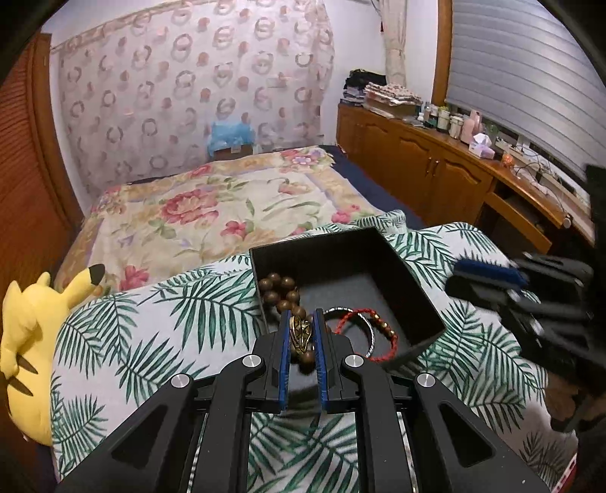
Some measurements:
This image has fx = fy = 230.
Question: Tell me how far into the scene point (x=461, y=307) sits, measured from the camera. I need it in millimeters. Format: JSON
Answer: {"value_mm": 224}

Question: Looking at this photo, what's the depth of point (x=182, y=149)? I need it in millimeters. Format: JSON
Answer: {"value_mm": 1564}

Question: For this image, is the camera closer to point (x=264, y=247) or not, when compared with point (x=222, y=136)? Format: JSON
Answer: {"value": true}

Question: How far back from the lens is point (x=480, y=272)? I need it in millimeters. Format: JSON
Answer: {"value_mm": 127}

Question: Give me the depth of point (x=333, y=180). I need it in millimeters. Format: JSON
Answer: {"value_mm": 1057}

